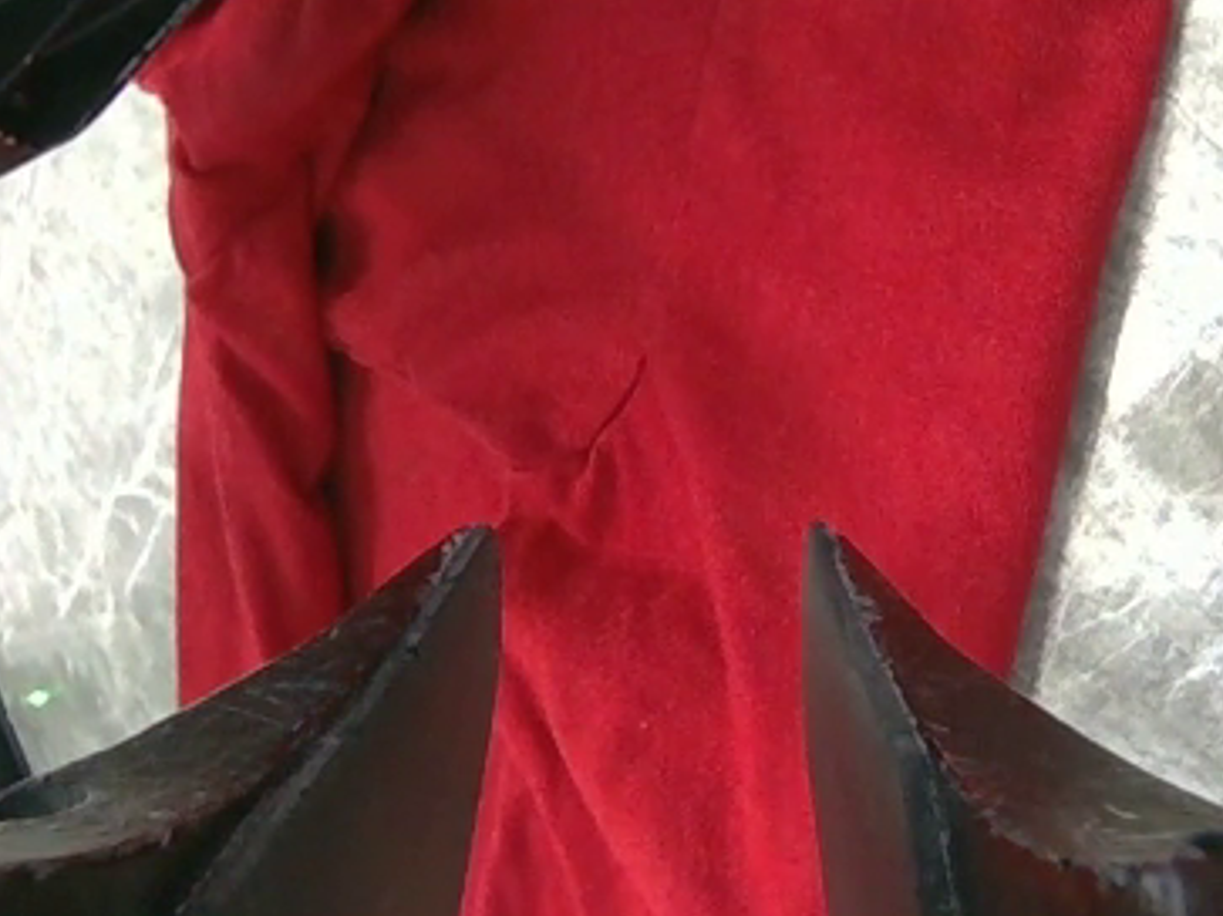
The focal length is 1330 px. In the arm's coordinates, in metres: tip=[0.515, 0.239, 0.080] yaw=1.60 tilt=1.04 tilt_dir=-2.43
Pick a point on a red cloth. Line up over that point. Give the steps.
Red cloth: at (655, 156)
Going straight down, the gripper lands at: (934, 491)
Offset right in the picture ≈ -0.058 m
Offset up in the picture ≈ 0.047 m
Picture right, in the arm's axes = (cos(yaw), sin(yaw)) = (cos(1.60), sin(1.60)) = (-0.029, 1.000)
Picture up, in the arm's axes = (-sin(yaw), cos(yaw)) = (-1.000, -0.029)
Move = offset right × picture right + offset up × picture up = -0.058 × (-0.029, 1.000) + 0.047 × (-1.000, -0.029) = (-0.045, -0.059) m
New position = tip + move = (0.515, 0.239) + (-0.045, -0.059) = (0.470, 0.180) m
Distance to move = √((-0.045)² + (-0.059)²) = 0.074 m
Already lined up (within 0.02 m)? 0.074 ≥ 0.02, so no
